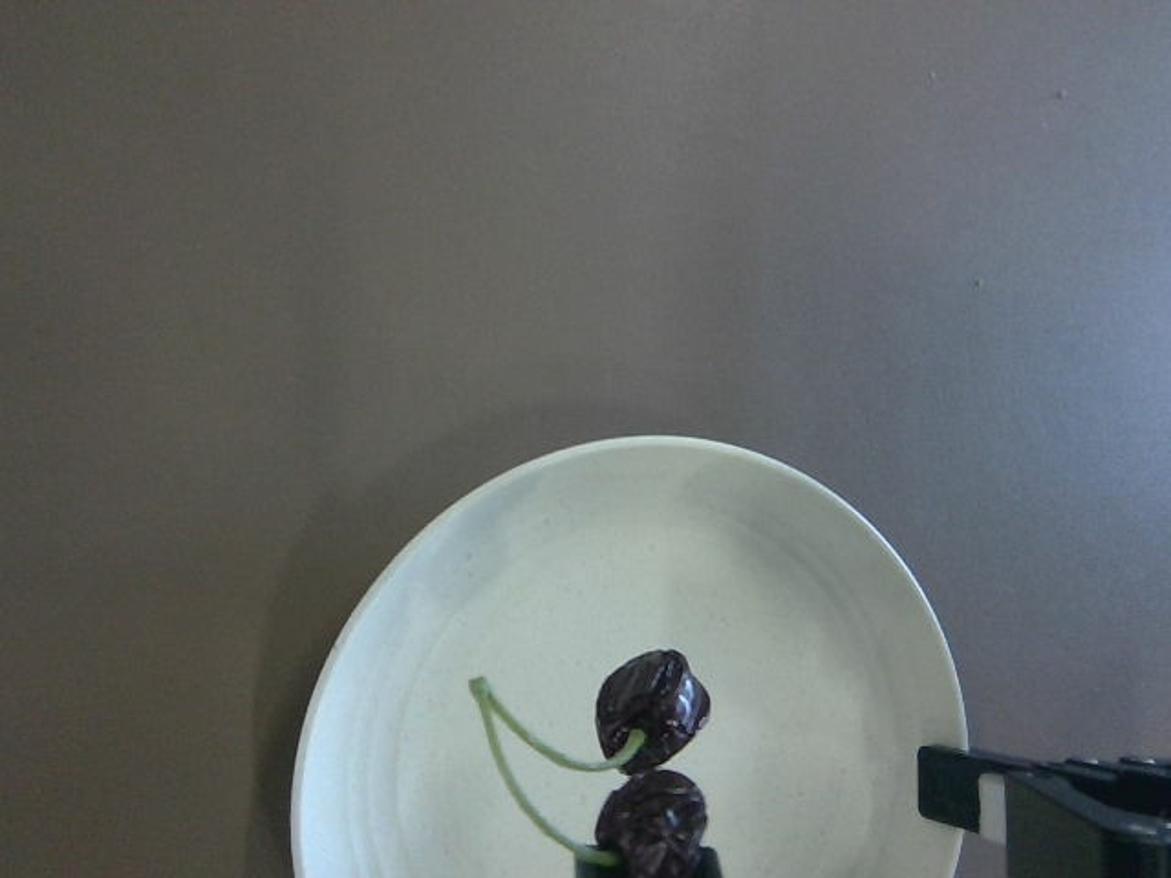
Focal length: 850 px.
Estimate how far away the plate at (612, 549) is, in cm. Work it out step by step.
True span ≈ 19.1 cm
Opposite edges: (330, 657), (950, 657)
Apparent span = 950 - 330 = 620 px
Distance from the camera = focal length · true span / apparent span = 850 · 19.1 / 620 = 26.2 cm
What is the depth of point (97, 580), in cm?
23.7
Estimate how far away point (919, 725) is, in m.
0.28
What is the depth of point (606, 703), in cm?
17.3
